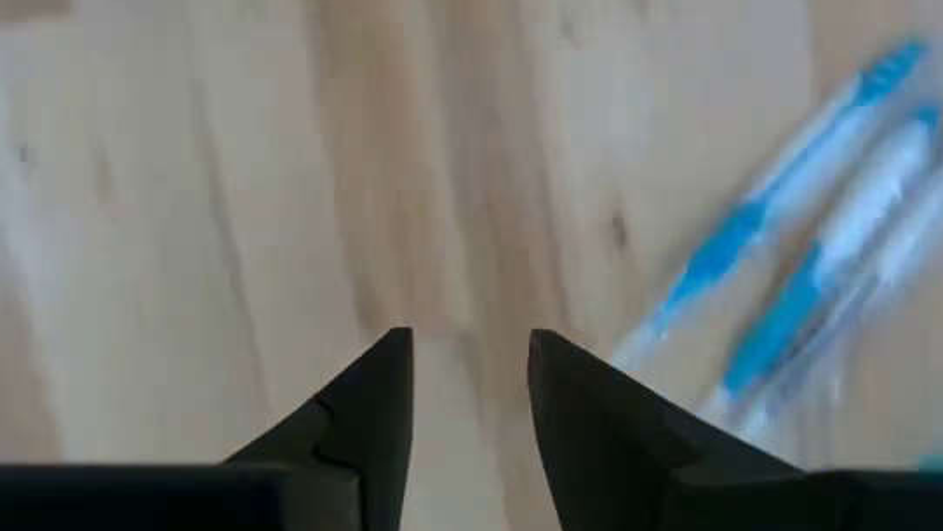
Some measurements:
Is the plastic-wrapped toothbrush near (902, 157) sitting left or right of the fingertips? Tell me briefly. With the gripper as reference, the plastic-wrapped toothbrush near (902, 157) sits to the right.
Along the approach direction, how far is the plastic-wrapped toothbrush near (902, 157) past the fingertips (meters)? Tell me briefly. The approach depth from the fingertips to the plastic-wrapped toothbrush near (902, 157) is about 0.095 m.
